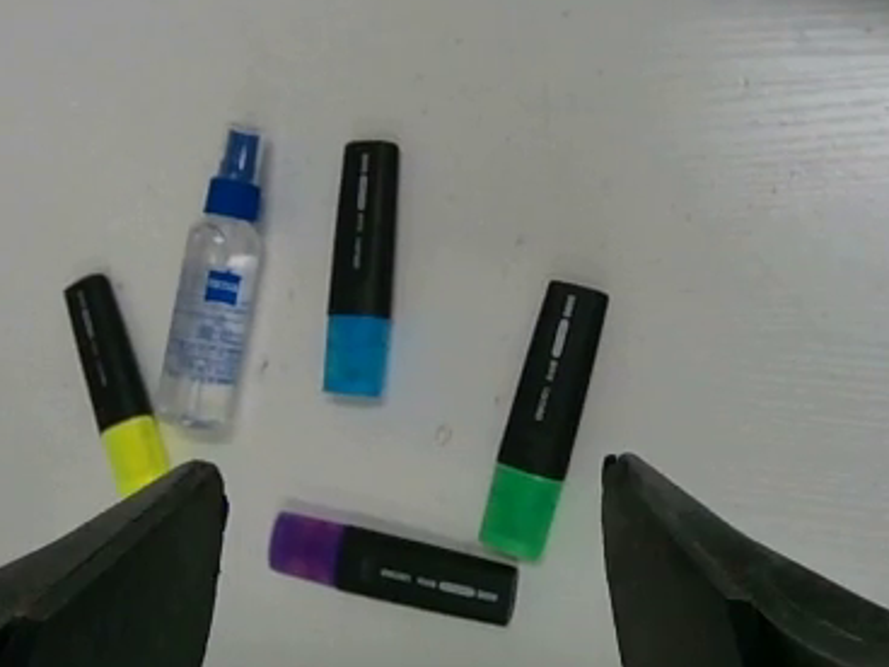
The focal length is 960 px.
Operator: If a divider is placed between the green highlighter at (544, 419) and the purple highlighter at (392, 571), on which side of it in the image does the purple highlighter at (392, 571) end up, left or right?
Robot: left
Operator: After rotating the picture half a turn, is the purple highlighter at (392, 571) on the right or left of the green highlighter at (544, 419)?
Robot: right
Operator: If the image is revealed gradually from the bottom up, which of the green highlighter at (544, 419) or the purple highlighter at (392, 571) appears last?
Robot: the green highlighter
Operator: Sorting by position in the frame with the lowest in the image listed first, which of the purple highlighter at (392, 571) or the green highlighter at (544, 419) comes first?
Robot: the purple highlighter
